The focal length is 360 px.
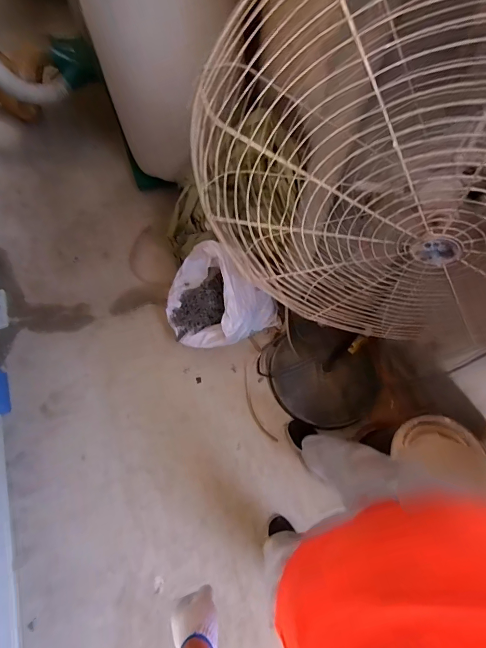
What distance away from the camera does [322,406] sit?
4.901 feet

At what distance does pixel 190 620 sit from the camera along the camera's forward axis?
1.961 ft

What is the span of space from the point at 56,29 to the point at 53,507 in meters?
2.332

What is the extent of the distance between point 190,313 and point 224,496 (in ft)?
2.373

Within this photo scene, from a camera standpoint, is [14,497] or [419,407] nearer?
[14,497]

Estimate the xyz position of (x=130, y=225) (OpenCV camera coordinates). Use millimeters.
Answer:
(-616, -539, 1989)

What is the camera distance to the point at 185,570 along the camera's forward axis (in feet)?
4.023

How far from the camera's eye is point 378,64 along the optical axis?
0.448 metres

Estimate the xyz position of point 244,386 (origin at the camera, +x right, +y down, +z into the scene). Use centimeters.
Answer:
(0.8, 27.2, 158.9)

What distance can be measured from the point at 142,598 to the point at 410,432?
1029mm

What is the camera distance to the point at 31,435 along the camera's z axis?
1.371 meters

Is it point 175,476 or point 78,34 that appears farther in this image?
point 78,34

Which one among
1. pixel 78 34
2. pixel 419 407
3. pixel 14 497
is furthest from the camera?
pixel 78 34

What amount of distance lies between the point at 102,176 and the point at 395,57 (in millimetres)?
2015

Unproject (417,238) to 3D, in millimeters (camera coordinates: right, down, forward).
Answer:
(257, -126, 538)

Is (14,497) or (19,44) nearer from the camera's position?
(14,497)

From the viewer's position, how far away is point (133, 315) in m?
1.677

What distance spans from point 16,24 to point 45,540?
2429 mm

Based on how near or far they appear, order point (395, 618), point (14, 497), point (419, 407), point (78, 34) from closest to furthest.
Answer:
point (395, 618) → point (14, 497) → point (419, 407) → point (78, 34)

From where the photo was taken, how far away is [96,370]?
60.74 inches

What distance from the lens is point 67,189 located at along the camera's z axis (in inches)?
82.54

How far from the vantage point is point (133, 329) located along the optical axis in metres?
1.646

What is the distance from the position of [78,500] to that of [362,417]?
1155mm
